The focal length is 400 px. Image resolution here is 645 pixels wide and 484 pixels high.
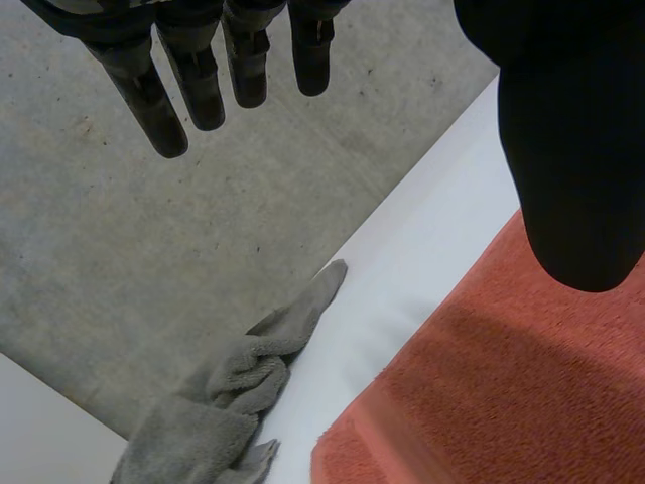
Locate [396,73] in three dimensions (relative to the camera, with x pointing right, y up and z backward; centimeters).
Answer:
(12.4, 29.3, -67.1)

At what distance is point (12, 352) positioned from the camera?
1.892 ft

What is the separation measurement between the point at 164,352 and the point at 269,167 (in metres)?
0.34

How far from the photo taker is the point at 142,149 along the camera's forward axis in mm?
593

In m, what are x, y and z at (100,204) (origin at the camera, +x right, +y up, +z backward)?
(-0.333, 0.061, -0.587)

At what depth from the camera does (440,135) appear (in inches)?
27.43

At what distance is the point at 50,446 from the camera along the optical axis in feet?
1.63

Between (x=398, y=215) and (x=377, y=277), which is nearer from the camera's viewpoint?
(x=377, y=277)

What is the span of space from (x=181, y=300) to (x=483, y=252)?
0.48m

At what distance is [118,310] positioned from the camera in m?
0.60

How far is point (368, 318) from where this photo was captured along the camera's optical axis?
1.252 feet

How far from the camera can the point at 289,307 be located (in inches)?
21.60

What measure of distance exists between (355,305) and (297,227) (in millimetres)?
255

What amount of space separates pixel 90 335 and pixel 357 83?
582mm

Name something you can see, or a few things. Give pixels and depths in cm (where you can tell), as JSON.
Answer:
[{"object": "orange towel", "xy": [504, 393]}, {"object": "grey towel", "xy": [232, 404], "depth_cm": 37.9}]

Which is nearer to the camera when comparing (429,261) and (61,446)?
(429,261)

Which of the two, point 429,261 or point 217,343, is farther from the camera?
point 217,343

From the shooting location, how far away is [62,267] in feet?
1.91
